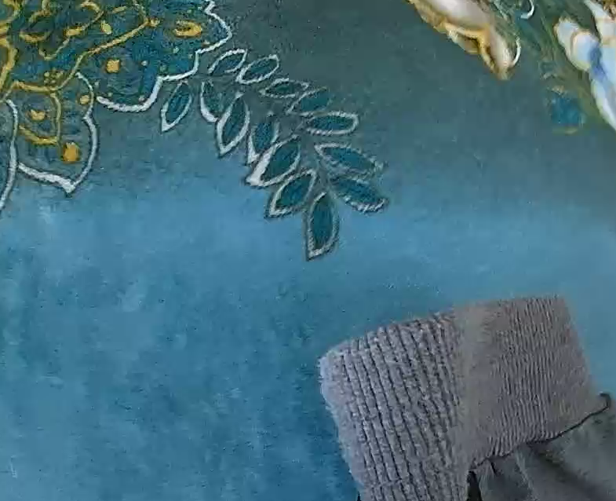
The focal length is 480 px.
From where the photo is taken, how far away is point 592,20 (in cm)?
38.0

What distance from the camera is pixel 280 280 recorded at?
0.549 feet

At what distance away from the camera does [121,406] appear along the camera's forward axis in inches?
5.25

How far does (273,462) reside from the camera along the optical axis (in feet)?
0.468

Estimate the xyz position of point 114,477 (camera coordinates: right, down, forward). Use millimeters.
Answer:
(-61, 63, 124)

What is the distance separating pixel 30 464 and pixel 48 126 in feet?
0.370

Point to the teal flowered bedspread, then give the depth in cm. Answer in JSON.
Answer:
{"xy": [100, 324], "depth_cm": 14.0}

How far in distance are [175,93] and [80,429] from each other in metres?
0.125

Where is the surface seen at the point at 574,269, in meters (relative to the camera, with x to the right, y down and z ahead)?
(0.143, 0.006, 0.233)

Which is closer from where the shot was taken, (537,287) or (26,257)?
(26,257)

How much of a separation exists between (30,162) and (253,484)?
0.134 metres

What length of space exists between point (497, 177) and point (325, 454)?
163 millimetres

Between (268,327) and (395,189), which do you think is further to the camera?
(395,189)

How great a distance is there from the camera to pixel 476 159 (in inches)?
9.11

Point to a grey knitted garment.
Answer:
(478, 418)

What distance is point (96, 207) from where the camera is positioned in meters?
0.153

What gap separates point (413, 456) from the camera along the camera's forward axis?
0.255 feet

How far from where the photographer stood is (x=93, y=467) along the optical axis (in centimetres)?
12.3
